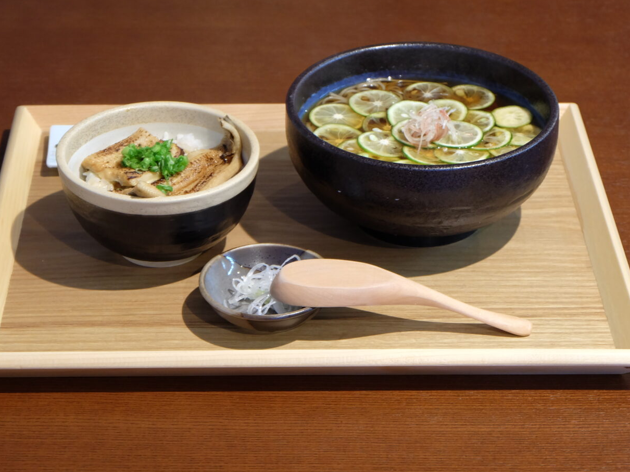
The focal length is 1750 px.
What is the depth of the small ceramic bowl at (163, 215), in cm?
117.2
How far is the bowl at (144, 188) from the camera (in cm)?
117.2
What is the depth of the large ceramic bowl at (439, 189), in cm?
120.4
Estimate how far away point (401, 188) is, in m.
1.16
